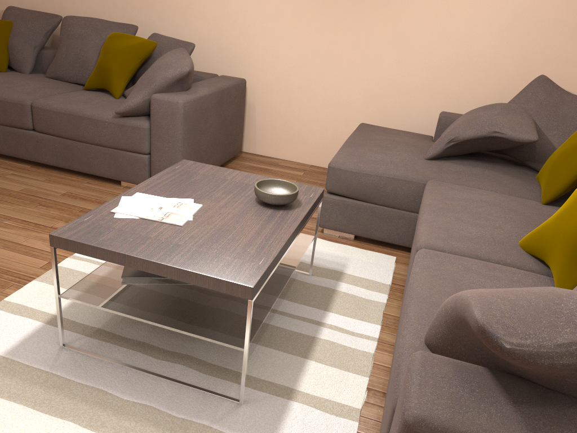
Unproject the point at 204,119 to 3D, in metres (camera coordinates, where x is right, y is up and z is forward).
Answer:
(-0.65, 0.75, 3.86)

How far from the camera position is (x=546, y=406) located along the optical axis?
109 centimetres

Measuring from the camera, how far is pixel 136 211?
220 centimetres

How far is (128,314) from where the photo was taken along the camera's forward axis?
2.01m

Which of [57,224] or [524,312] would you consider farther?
[57,224]

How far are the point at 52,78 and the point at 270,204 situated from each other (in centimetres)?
321

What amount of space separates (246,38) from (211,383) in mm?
3464

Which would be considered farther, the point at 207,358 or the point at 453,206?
the point at 453,206

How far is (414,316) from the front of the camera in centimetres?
172

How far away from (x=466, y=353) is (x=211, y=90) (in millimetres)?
3100

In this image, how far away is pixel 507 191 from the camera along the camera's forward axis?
3.06 meters

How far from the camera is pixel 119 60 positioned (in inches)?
158

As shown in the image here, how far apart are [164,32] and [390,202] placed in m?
2.98

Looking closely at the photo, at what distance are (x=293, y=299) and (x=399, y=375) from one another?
4.20 feet

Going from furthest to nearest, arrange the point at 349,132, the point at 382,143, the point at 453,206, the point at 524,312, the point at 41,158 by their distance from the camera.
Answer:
the point at 349,132
the point at 41,158
the point at 382,143
the point at 453,206
the point at 524,312

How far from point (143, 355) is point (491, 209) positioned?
1.89 m

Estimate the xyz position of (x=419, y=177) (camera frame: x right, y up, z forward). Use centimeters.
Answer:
(83, 24, 316)

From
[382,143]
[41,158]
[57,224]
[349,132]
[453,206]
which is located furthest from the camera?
[349,132]

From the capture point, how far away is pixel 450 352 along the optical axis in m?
1.42

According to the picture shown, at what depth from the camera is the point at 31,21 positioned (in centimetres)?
471

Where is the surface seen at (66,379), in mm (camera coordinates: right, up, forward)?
(-893, -655, 2008)

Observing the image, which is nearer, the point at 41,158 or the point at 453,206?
the point at 453,206

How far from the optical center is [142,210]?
2.22 m
